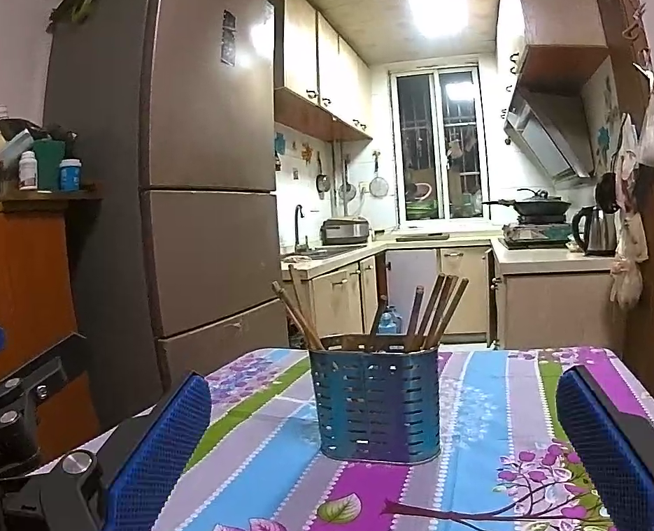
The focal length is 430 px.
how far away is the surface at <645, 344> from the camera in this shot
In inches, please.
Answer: 48.2 in.
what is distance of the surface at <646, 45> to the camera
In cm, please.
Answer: Somewhere near 100.6 cm.
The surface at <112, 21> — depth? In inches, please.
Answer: I'd estimate 37.9 in.
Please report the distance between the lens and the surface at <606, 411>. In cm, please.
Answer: Somewhere near 8.3 cm.
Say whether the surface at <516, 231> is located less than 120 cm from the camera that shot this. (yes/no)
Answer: no
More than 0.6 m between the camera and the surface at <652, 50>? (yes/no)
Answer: yes
